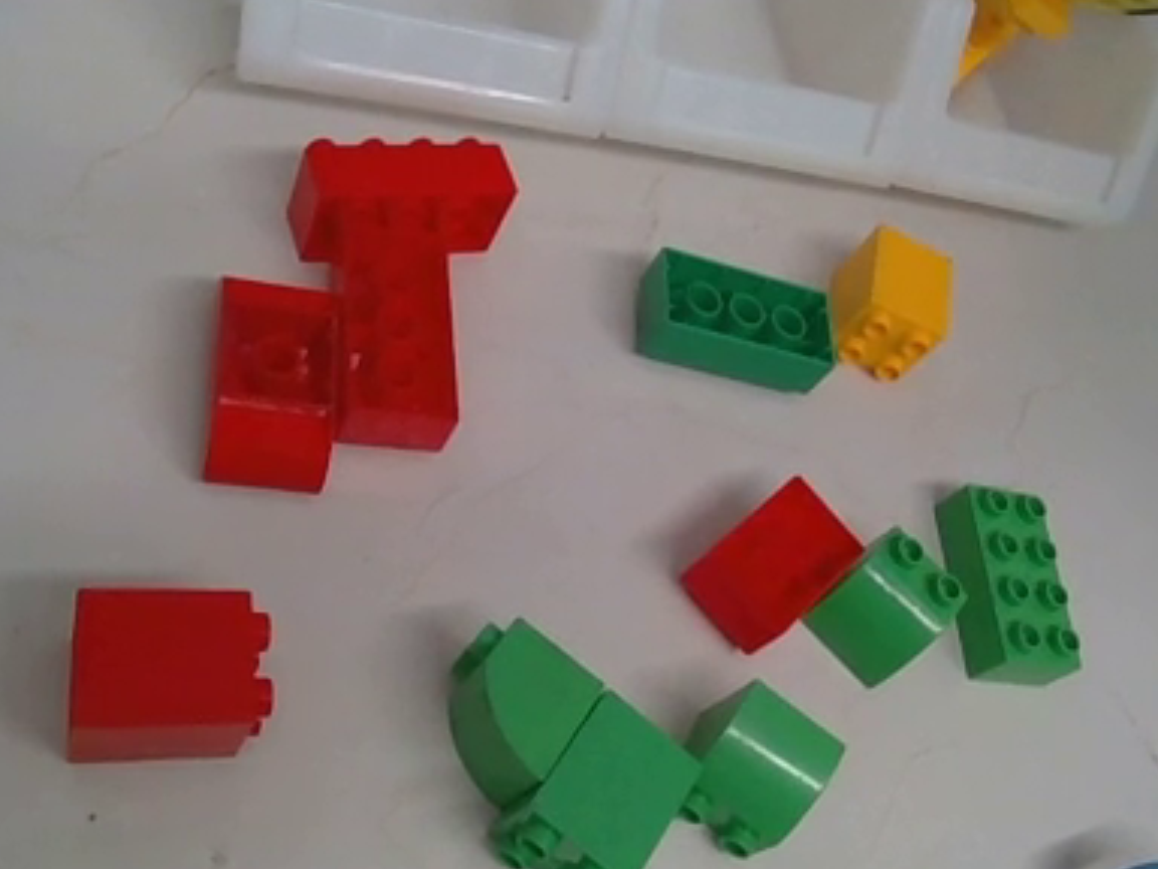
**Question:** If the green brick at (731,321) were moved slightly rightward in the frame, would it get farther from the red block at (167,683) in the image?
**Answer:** yes

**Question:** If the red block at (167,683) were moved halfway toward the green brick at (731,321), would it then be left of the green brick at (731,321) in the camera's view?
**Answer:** yes

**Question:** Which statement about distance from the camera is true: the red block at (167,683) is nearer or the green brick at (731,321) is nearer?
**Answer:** the red block is nearer

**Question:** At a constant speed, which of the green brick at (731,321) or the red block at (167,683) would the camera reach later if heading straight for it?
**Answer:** the green brick

